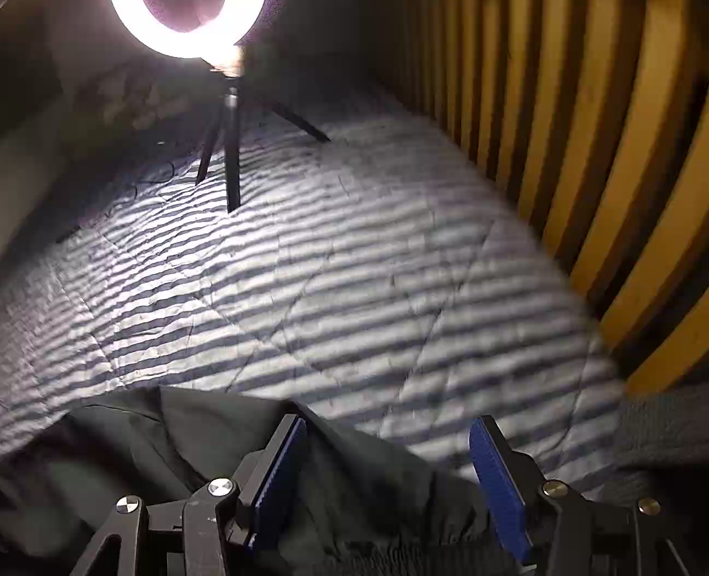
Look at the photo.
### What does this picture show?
A gripper with blue pads reaches over dark fabric on a striped quilted surface, with a lit ring light on a small stand and a slatted wooden panel in the background.

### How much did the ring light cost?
Can't tell from the photo.

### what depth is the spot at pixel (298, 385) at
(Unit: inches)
9.1 inches

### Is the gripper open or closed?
It is open.

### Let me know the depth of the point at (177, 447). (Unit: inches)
7.2 inches

